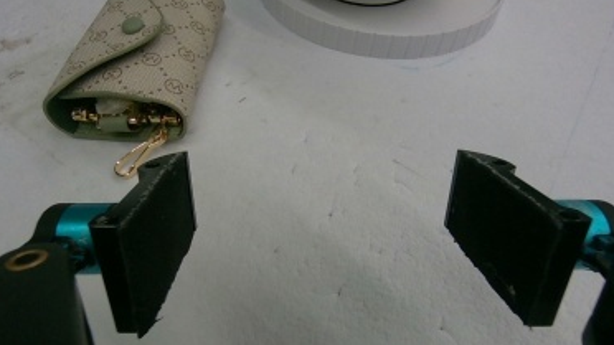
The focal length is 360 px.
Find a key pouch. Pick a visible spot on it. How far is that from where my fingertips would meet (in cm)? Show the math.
Where the fingertips would meet: pixel (319, 213), depth ≈ 11.2 cm
Key pouch: pixel (121, 98), depth ≈ 15.8 cm
Forward = object depth - fingertip depth = 15.8 - 11.2 = 4.6 cm
Right of the fingertips ≈ -8.4 cm
Down from the fingertips ≈ -4.8 cm
Total distance = sqrt(forward^2 + right^2 + down^2) = sqrt(4.6^2 + (-8.4)^2 + (-4.8)^2) = 10.7 cm
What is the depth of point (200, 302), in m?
0.13
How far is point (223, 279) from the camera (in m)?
0.13
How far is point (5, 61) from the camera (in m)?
0.20
